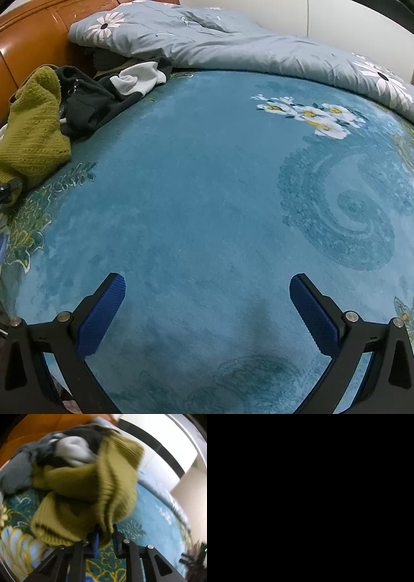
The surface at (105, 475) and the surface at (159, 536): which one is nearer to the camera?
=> It looks like the surface at (105, 475) is nearer.
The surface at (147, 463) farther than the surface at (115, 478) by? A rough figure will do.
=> The surface at (147, 463) sits 133 cm further back.
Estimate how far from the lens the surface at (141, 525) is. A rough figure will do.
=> Around 22 cm.
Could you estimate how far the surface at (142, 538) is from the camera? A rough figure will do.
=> 18 cm from the camera.
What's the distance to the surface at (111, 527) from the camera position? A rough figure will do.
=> I'd estimate 9 cm.
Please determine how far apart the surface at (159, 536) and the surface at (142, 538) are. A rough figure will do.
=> Looks like 12 cm.
